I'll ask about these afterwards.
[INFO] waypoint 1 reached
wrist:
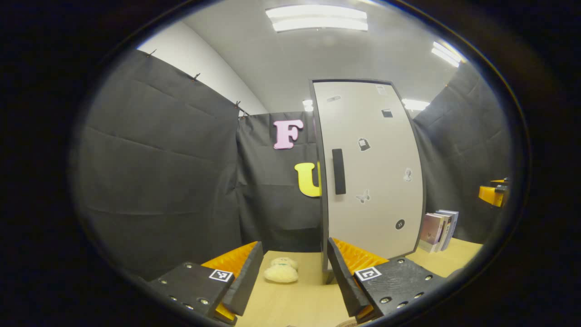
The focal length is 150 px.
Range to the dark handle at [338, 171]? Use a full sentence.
The dark handle at [338, 171] has a depth from the camera of 41.4 cm.
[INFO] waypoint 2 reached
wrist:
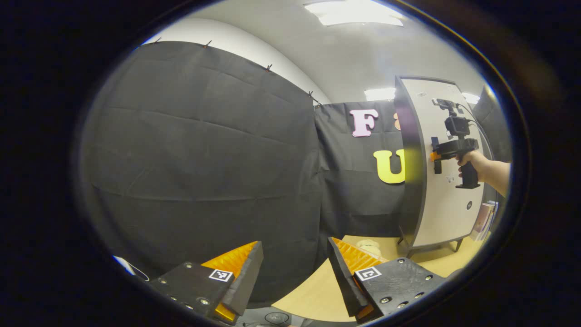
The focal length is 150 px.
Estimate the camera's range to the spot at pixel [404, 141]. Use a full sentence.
From the lens, the spot at pixel [404, 141] is about 63.2 cm away.
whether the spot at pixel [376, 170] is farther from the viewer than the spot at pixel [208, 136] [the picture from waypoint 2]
Yes
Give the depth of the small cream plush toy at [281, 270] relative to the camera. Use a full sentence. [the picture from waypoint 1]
From the lens, the small cream plush toy at [281, 270] is about 46.4 cm away.
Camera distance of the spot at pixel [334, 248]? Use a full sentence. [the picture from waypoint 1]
The spot at pixel [334, 248] has a depth from the camera of 11.5 cm.
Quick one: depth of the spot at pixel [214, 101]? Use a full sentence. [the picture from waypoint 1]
The spot at pixel [214, 101] has a depth from the camera of 106.5 cm.
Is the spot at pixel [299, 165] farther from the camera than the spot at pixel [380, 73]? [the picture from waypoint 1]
No
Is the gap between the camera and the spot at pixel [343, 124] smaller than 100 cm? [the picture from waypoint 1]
Yes
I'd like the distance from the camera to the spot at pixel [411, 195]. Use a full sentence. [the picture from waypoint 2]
The spot at pixel [411, 195] is at a depth of 49.5 cm.
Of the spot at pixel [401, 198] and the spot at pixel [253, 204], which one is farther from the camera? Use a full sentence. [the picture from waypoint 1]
As for the spot at pixel [253, 204] and the spot at pixel [401, 198], the farther away is the spot at pixel [253, 204].
